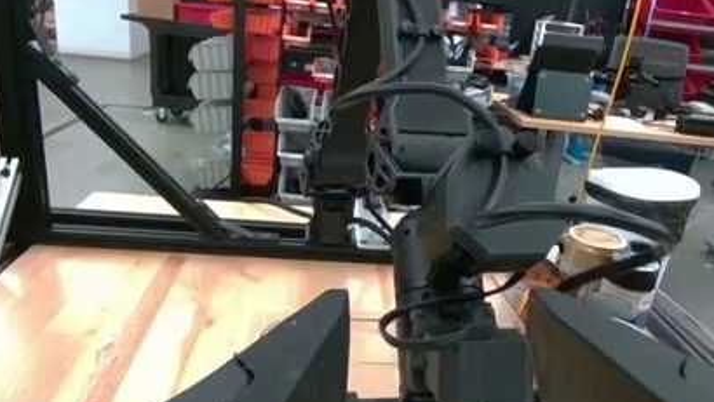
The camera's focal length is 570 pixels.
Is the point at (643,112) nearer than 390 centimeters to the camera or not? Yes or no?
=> Yes.
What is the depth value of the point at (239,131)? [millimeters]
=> 2689 millimeters.
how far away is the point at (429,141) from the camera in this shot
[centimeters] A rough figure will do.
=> 37 centimeters.
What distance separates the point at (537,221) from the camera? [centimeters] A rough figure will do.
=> 28 centimeters.
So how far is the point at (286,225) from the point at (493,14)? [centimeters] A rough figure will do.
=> 177 centimeters.
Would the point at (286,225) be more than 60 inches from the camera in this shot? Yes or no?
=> No.
